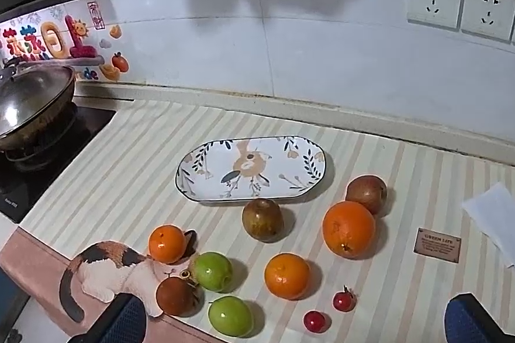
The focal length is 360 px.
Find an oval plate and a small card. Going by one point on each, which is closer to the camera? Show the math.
Oval plate: pixel (269, 166), depth: about 67.0 cm
Small card: pixel (438, 245), depth: about 53.5 cm
Compare the depths: 53.5 < 67.0
Closer: small card
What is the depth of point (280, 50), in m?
0.67
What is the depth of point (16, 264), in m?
0.56
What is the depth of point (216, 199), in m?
0.61
